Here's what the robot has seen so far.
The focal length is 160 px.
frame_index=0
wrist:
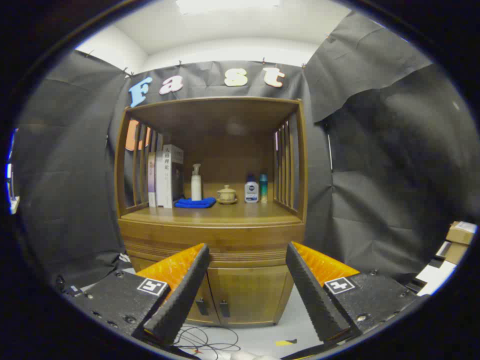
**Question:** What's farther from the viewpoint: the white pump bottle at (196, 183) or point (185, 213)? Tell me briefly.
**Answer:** The white pump bottle at (196, 183), it's more distant.

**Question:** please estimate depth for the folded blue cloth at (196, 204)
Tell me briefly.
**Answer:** Roughly 22.9 in from the viewpoint.

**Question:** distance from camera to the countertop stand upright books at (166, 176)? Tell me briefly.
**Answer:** 21.8 in or so.

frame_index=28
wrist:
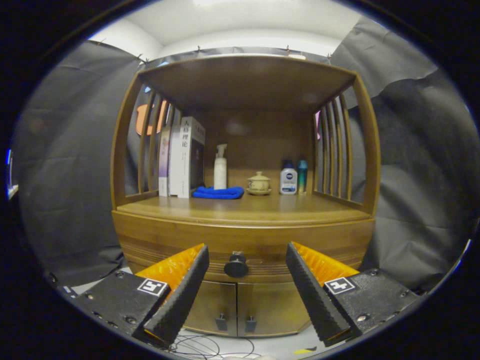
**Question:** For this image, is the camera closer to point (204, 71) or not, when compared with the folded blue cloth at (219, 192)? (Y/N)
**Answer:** Y

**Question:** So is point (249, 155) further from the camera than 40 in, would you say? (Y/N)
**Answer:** N

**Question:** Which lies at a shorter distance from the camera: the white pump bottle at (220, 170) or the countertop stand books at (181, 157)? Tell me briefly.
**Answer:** Looks like the countertop stand books.

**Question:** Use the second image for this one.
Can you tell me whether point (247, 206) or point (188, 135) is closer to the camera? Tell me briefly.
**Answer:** Point (247, 206) is the nearer one.

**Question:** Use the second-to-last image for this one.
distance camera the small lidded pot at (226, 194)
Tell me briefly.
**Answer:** The small lidded pot at (226, 194) sits about 25.8 in away.

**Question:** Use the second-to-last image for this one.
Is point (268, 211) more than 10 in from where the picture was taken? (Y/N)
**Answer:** Y

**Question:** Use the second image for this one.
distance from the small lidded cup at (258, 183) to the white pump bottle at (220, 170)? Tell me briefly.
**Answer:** Estimated: 5.6 in.

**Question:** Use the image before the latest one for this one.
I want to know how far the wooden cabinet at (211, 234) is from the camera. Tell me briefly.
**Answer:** Looks like 14.8 in.

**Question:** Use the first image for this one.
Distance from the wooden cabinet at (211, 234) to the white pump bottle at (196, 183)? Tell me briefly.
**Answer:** Somewhere around 14.0 in.

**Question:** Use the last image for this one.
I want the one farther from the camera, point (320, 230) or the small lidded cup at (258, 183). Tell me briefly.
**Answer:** The small lidded cup at (258, 183), by depth.

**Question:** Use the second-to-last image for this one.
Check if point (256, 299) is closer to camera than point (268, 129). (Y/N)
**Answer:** Y

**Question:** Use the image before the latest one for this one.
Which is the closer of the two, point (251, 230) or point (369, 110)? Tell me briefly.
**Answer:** Point (251, 230) is closer to the camera.

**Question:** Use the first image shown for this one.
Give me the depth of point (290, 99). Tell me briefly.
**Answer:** Approximately 40.3 in.

